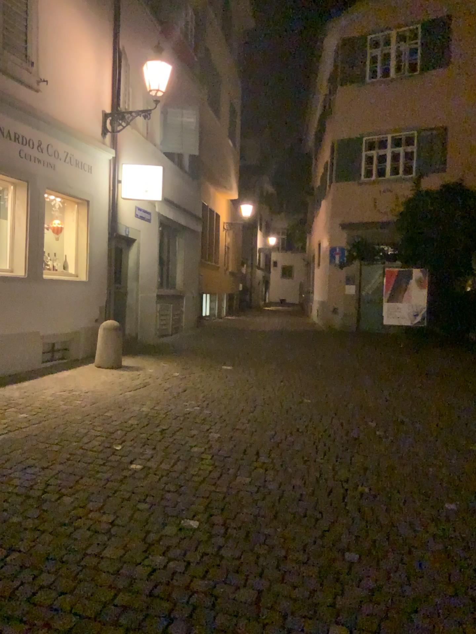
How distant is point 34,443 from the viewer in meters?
4.23

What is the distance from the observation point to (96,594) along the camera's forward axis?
2416 mm

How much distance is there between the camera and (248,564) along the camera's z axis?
2744 mm

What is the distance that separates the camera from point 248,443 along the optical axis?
468cm

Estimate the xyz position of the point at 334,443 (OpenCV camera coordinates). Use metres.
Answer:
(0.91, 1.24, 4.87)

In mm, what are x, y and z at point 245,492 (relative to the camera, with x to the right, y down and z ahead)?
(59, 1277, 3648)

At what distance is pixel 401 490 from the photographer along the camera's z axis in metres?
3.90

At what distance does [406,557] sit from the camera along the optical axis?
9.68 ft

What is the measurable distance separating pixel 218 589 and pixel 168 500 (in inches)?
39.3

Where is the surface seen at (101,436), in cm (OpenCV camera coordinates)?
(-118, 109, 454)

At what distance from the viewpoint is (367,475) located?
414 cm

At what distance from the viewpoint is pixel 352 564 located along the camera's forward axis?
2.82 metres

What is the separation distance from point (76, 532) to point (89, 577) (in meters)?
0.45

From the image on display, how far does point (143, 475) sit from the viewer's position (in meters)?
3.80
